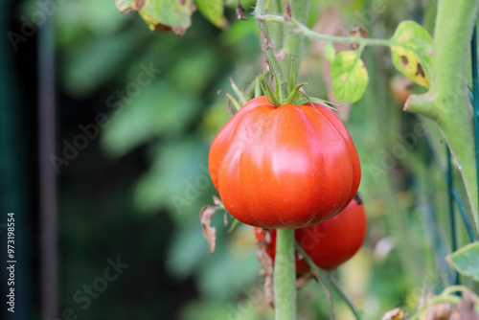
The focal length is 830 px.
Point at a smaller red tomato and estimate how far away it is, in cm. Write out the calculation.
Location: (326, 239)
Edge pixels: (268, 254), (365, 228)
Size in the image = sqrt((365 - 268)^2 + (254 - 228)^2) = 100 px
Physical size: about 6.3 cm
Depth = focal length * physical size / size in the image = 830 * 6.3 / 100 = 52.3 cm
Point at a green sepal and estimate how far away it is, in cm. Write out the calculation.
Location: (316, 102)
Edge pixels: (297, 100), (340, 104)
Size in the image = sqrt((340 - 297)^2 + (104 - 100)^2) = 43 px
Physical size: about 2.4 cm
Depth = focal length * physical size / size in the image = 830 * 2.4 / 43 = 46.3 cm
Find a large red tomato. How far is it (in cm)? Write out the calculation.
Location: (284, 164)
Edge pixels: (209, 160), (360, 170)
Size in the image = sqrt((360 - 209)^2 + (170 - 160)^2) = 151 px
Physical size: about 8.0 cm
Depth = focal length * physical size / size in the image = 830 * 8.0 / 151 = 44.0 cm
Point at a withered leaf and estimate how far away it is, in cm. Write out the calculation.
Location: (208, 227)
Edge pixels: (205, 206), (212, 254)
Size in the image = sqrt((212 - 205)^2 + (254 - 206)^2) = 49 px
Physical size: about 3.0 cm
Depth = focal length * physical size / size in the image = 830 * 3.0 / 49 = 50.8 cm
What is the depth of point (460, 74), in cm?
45.6
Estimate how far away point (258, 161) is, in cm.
43.4
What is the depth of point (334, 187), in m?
0.435
